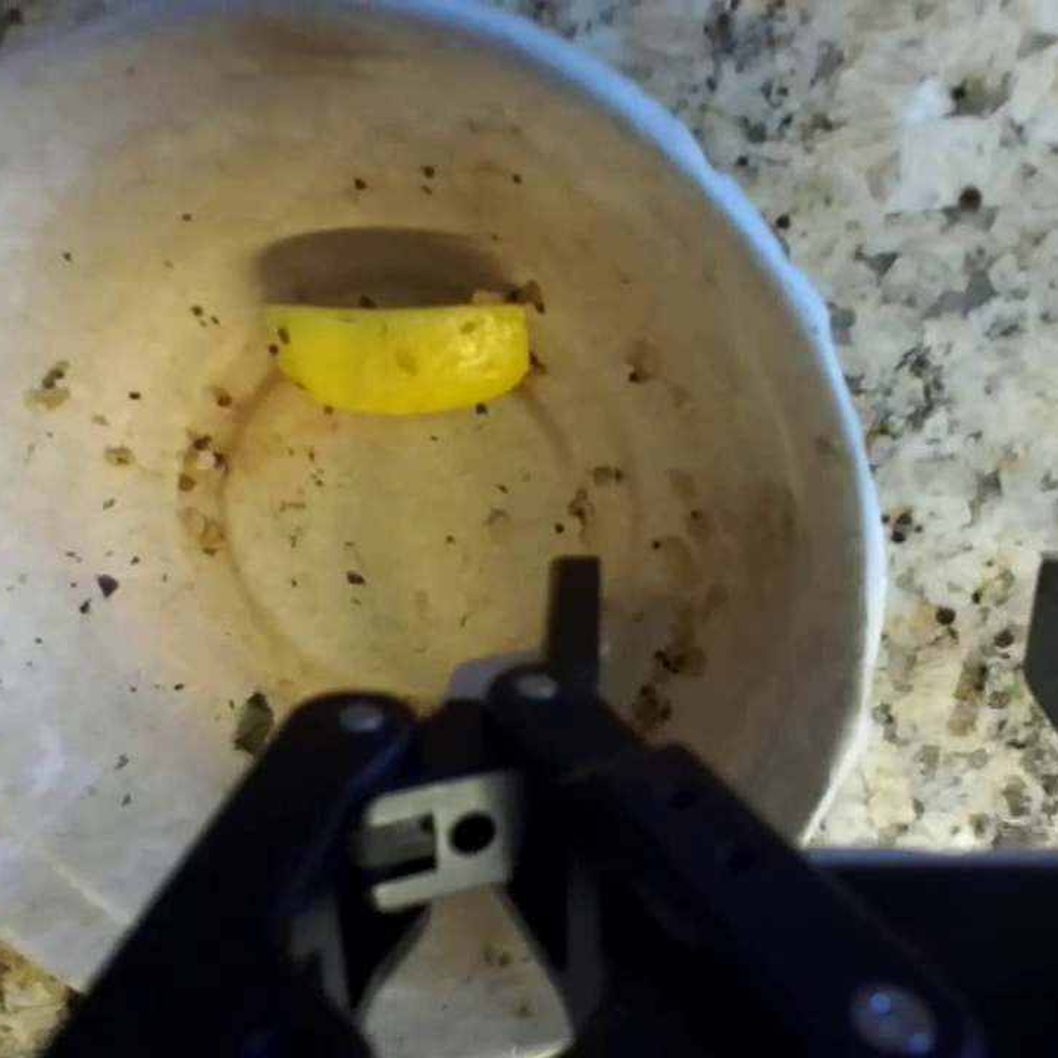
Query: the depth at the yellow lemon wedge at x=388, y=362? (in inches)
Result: 8.7
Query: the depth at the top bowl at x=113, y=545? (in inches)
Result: 9.6
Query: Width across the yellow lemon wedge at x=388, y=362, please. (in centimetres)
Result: 2.2
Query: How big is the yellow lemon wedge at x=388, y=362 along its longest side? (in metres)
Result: 0.053
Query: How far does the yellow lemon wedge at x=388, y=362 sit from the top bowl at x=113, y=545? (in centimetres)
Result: 8.2
